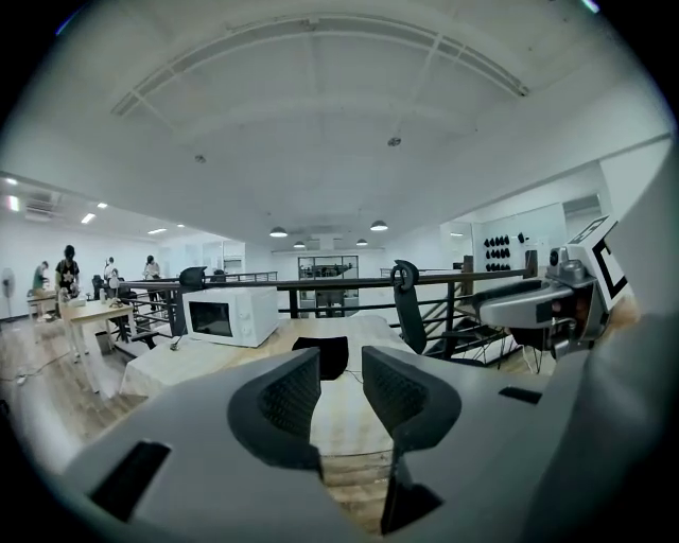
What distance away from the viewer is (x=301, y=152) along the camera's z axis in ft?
8.86

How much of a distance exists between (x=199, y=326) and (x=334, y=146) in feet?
11.16

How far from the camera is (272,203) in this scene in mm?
4328

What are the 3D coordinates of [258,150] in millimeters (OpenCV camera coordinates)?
(-1581, -2310, 2436)

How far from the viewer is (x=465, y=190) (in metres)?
2.60

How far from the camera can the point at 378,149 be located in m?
2.68

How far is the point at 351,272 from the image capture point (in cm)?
744.0

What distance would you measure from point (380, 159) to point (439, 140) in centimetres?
126.1

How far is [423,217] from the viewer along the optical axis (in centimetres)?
433.6

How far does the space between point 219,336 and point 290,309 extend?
2.009ft

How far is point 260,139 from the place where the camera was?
2.21 metres

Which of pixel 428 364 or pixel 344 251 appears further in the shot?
pixel 344 251

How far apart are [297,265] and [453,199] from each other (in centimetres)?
648.9

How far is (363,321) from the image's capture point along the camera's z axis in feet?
3.31

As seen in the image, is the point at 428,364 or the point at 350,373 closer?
the point at 428,364

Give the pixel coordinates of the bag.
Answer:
(321, 356)

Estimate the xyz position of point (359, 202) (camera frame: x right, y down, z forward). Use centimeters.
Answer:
(55.7, -211.7, 470.1)

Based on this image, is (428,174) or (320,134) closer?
(320,134)
